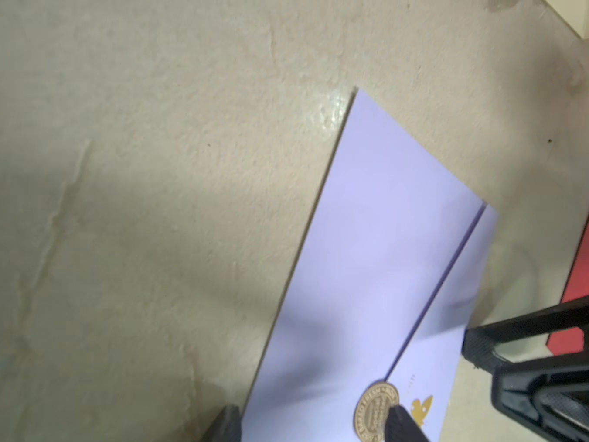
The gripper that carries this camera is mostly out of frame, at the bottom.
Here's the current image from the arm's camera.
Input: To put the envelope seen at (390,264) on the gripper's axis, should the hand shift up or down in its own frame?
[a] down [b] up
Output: [b] up
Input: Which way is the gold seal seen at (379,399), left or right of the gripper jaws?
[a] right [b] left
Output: [a] right
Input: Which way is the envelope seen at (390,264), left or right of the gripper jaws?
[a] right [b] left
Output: [a] right
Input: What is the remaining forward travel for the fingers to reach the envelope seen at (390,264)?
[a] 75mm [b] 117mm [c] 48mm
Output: [c] 48mm
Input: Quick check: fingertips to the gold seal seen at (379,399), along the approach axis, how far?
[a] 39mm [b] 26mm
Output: [b] 26mm
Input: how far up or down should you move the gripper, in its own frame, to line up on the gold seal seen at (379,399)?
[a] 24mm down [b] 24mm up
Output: [a] 24mm down
